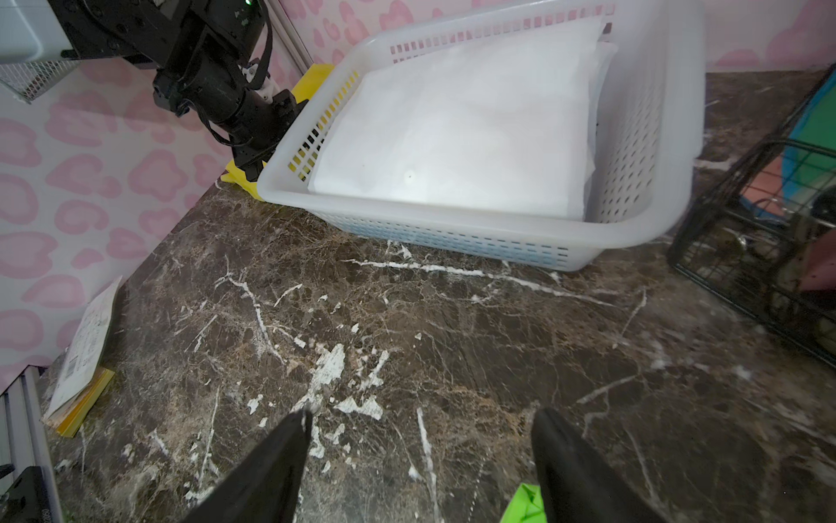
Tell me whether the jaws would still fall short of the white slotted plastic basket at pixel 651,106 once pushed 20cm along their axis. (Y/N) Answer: N
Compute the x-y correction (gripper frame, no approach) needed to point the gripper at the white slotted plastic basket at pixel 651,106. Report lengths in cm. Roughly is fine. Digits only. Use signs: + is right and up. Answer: +16, +9
